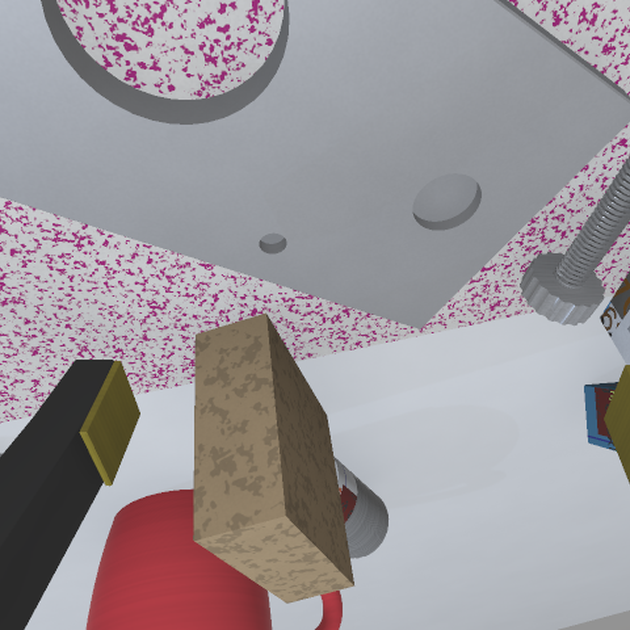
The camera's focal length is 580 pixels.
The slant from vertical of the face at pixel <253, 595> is 3°.
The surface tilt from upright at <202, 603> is 2°.
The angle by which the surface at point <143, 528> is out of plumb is 10°.
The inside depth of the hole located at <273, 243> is 4mm.
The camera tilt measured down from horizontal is 41°.
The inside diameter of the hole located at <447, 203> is 18mm.
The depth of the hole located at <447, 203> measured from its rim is 4mm.
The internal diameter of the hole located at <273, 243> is 7mm.
